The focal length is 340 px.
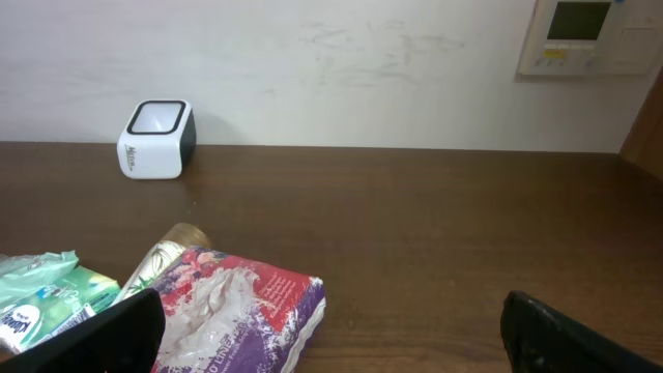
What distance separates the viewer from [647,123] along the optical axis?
596 millimetres

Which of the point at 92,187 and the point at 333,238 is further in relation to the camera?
the point at 92,187

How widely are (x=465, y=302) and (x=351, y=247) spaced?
0.130 m

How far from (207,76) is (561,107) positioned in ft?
2.075

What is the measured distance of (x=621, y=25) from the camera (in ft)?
1.768

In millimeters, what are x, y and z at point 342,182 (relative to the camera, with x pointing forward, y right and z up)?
(514, 21, 4)

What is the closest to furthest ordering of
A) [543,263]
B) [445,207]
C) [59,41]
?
[543,263]
[445,207]
[59,41]

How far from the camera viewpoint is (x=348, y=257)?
1.207 feet

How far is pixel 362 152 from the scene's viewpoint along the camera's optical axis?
2.016ft

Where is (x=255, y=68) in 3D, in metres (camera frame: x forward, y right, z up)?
(0.566, -0.123, 0.196)

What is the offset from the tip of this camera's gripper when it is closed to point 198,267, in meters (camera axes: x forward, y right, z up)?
(0.175, -0.105, -0.032)

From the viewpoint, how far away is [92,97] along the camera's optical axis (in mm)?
586

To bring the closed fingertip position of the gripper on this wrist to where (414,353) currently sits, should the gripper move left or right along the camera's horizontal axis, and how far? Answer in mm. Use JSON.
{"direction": "right", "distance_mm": 70}

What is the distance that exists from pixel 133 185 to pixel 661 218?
745mm

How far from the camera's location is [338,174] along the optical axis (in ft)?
1.765

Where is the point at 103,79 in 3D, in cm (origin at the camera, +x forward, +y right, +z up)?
(57.1, -38.7, 18.2)

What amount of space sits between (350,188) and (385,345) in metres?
0.260

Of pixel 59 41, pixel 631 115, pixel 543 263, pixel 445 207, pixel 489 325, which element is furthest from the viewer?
pixel 631 115

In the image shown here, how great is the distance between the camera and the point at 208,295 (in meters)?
0.241

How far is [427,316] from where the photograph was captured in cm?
30.2

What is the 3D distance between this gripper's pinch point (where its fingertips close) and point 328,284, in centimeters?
24.7

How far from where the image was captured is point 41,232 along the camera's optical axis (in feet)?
1.292

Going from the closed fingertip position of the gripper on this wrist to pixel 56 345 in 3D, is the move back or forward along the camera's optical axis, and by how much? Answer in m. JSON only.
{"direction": "back", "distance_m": 0.032}

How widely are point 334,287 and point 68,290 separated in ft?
0.744

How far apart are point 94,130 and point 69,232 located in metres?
0.298

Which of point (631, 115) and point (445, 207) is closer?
point (445, 207)

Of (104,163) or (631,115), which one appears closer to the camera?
(104,163)
